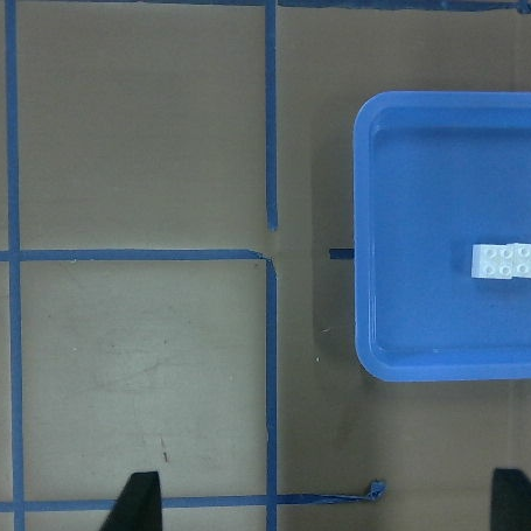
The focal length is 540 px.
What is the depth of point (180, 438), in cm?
52.2
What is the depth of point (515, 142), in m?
0.531
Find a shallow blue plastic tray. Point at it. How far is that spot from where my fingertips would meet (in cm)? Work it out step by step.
Where the fingertips would meet: pixel (328, 476), depth ≈ 16.0 cm
Shallow blue plastic tray: pixel (459, 169), depth ≈ 52.8 cm
Ahead = object depth - fingertip depth = 52.8 - 16.0 = 36.8 cm
Right of the fingertips ≈ 15.6 cm
Down from the fingertips ≈ -16.7 cm
Straight-line distance = √(ahead² + right² + down²) = √(36.8² + 15.6² + (-16.7)²) = 43.3 cm
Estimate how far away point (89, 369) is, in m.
0.515
